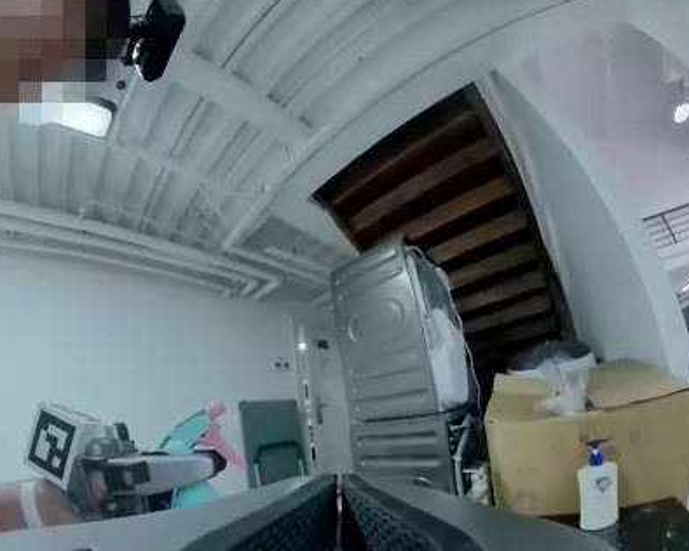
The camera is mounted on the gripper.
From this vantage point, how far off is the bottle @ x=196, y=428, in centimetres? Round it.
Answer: About 22 centimetres from the camera.
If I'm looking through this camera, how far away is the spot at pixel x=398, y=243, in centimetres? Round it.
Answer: About 128 centimetres from the camera.
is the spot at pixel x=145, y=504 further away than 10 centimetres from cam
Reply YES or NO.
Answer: YES.
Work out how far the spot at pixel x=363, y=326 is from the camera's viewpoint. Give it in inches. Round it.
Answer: Roughly 50 inches.
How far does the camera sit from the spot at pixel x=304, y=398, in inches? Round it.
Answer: The camera is 104 inches from the spot at pixel x=304, y=398.
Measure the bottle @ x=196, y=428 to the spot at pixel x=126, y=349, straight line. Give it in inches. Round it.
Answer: ~88 inches
